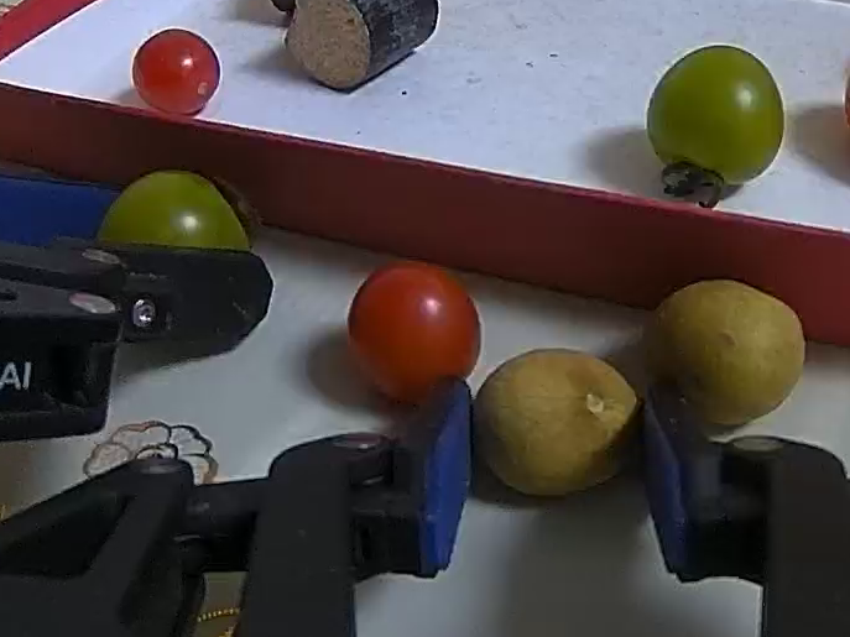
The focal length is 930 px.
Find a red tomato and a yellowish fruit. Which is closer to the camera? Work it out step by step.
Red tomato: at (411, 329), depth: about 16.4 cm
Yellowish fruit: at (553, 422), depth: about 13.7 cm
Comparison: 13.7 < 16.4
Closer to the camera: yellowish fruit
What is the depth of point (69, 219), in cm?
18.5
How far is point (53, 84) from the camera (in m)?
0.264
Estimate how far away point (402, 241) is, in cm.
20.3
